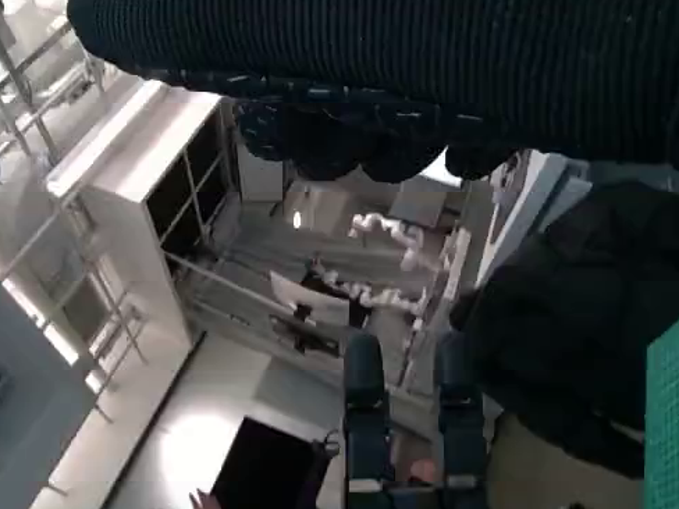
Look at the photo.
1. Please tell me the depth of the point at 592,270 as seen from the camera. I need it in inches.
45.6
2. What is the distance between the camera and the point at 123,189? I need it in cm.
300.3
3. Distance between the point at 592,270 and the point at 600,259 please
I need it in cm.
3.2
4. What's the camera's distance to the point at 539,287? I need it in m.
1.180
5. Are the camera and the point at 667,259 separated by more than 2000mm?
no
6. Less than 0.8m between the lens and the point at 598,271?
no
